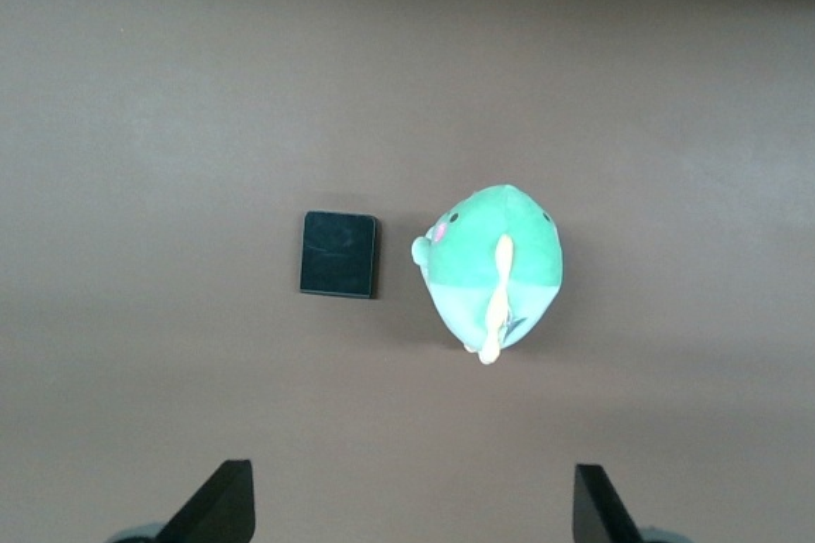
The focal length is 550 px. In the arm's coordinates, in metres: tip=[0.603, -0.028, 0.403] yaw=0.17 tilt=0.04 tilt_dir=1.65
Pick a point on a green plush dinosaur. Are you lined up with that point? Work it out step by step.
Green plush dinosaur: at (492, 270)
Where the gripper would land: (439, 307)
Offset right in the image ~ 0.042 m
Offset up in the image ~ 0.049 m
Image right, in the arm's axes = (cos(yaw), sin(yaw)) = (cos(0.17), sin(0.17)) = (0.986, 0.169)
Image up, in the arm's axes = (-sin(yaw), cos(yaw)) = (-0.169, 0.986)
Move = offset right * image right + offset up * image up = 0.042 * (0.986, 0.169) + 0.049 * (-0.169, 0.986) = (0.033, 0.055) m
Target = tip + move = (0.603, -0.028) + (0.033, 0.055) = (0.636, 0.027) m
Distance to move = sqrt(0.033**2 + 0.055**2) = 0.064 m
Lined up (within 0.02 m)? 0.064 >= 0.02, so no
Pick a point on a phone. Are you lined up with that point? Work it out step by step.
Phone: at (337, 255)
Where the gripper would land: (439, 307)
Offset right in the image ~ -0.101 m
Offset up in the image ~ 0.056 m
Image right, in the arm's axes = (cos(yaw), sin(yaw)) = (cos(0.17), sin(0.17)) = (0.986, 0.169)
Image up, in the arm's axes = (-sin(yaw), cos(yaw)) = (-0.169, 0.986)
Move = offset right * image right + offset up * image up = -0.101 * (0.986, 0.169) + 0.056 * (-0.169, 0.986) = (-0.109, 0.038) m
Target = tip + move = (0.603, -0.028) + (-0.109, 0.038) = (0.494, 0.010) m
Distance to move = sqrt((-0.109)**2 + 0.038**2) = 0.115 m
Lined up (within 0.02 m)? 0.115 >= 0.02, so no
